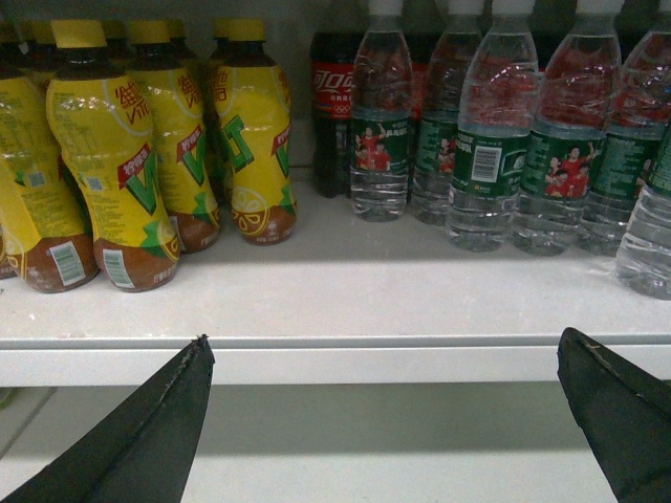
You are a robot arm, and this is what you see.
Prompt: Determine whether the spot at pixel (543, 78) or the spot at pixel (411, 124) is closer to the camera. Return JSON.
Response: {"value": "spot at pixel (543, 78)"}

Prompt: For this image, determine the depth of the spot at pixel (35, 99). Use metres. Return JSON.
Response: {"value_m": 0.299}

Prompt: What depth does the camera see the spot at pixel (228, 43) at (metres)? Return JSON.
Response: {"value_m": 0.356}

